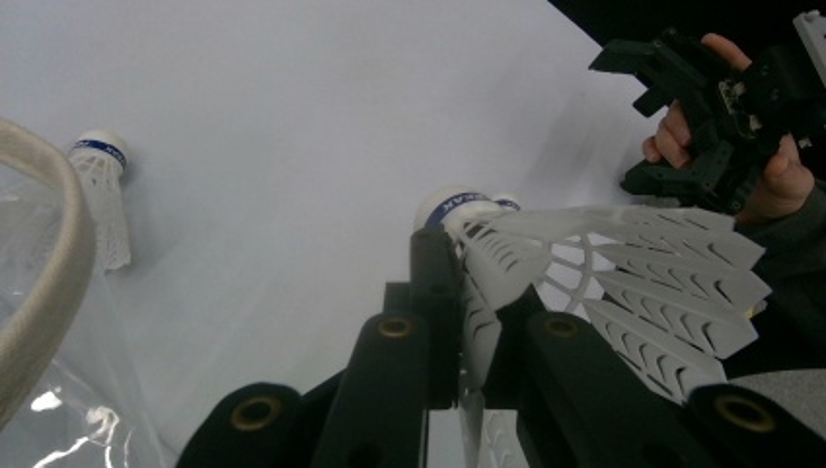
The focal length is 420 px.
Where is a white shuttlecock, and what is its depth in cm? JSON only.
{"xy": [98, 160], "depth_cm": 23.3}
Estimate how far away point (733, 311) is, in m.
0.138
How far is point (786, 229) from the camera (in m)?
0.336
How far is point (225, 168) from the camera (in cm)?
28.2
